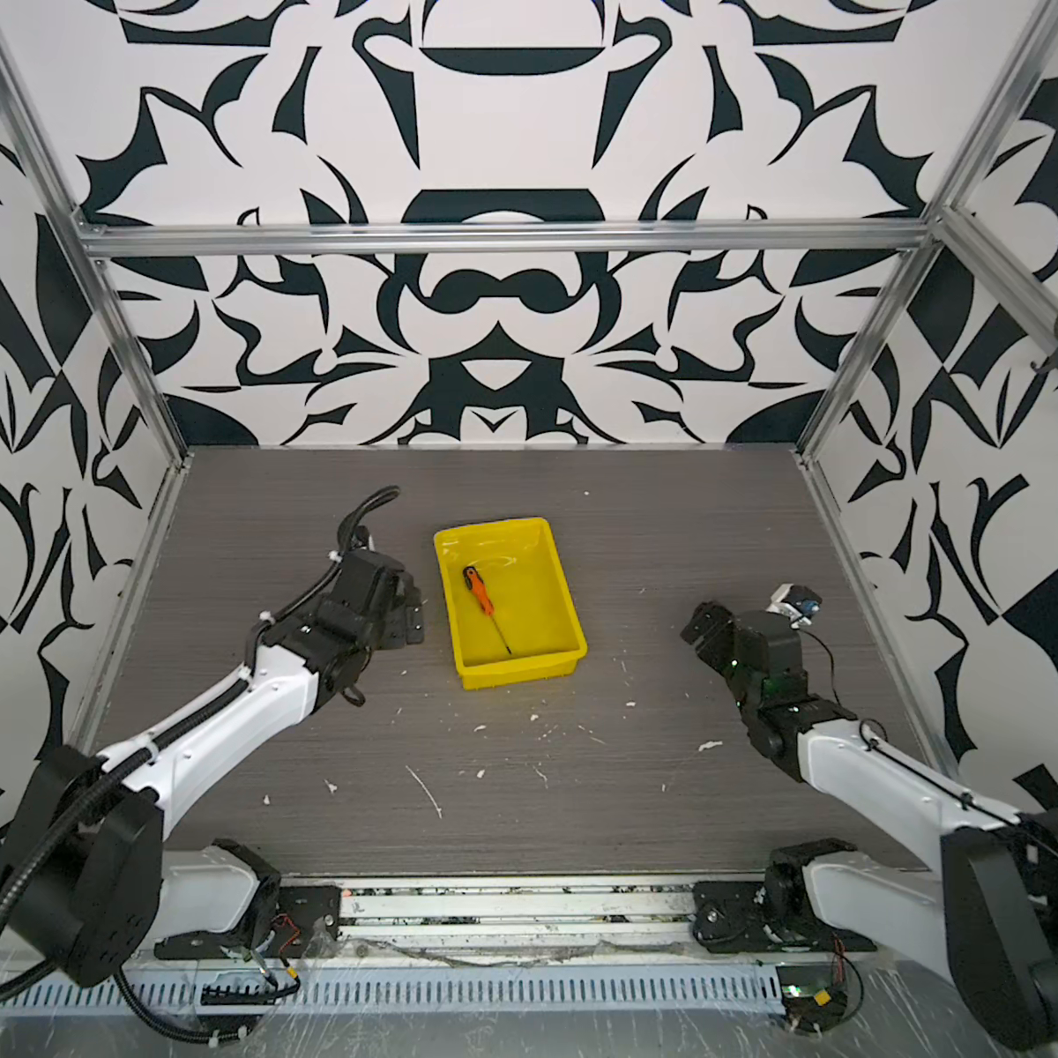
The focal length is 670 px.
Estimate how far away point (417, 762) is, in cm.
87.6
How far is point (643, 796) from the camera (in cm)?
85.0
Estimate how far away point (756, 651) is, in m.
0.699
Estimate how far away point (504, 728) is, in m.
0.902
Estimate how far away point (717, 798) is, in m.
0.840
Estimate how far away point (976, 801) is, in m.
0.482
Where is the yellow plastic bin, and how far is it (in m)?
(511, 615), 1.019 m
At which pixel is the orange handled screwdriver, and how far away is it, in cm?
(470, 577), 103.0 cm
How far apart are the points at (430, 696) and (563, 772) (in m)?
0.205
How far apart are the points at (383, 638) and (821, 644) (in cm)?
51.0
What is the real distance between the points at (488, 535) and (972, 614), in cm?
66.3
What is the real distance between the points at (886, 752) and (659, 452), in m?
0.749
